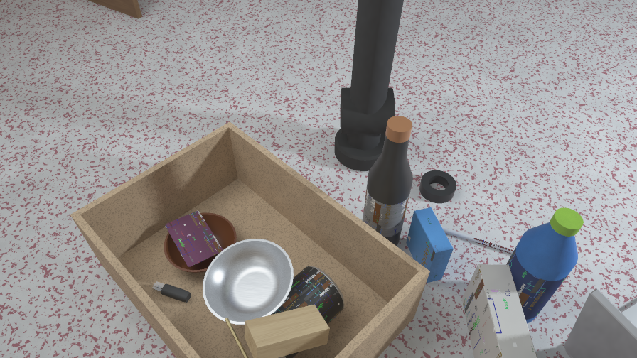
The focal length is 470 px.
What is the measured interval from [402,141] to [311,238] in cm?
23.8

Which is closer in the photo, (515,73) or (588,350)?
(588,350)

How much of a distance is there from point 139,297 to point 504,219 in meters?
0.555

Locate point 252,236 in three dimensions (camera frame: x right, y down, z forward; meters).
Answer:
(-0.103, 0.089, 0.727)

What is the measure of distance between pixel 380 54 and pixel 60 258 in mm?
558

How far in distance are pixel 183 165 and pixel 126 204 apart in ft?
0.314

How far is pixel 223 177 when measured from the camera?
30.63 inches

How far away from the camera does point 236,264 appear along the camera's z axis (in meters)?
0.605

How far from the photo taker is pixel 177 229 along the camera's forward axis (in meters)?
0.696

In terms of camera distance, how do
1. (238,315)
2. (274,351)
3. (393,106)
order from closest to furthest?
1. (274,351)
2. (238,315)
3. (393,106)

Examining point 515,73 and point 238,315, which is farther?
point 515,73

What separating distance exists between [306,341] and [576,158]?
2.049 ft

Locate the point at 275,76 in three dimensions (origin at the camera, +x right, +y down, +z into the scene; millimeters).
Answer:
(-93, -223, 1016)

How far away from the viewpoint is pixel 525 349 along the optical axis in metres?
0.518

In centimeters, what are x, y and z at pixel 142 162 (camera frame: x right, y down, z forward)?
(-31.5, -3.0, 83.8)

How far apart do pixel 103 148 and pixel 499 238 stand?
2.316 ft

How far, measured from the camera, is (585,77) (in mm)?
1018

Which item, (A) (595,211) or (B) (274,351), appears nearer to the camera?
(B) (274,351)

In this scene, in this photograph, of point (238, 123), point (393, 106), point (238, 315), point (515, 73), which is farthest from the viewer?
point (515, 73)

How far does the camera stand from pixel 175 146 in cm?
86.5

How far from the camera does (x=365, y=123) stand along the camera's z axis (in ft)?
2.483

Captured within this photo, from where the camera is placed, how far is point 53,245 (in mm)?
717

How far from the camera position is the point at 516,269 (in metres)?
0.574
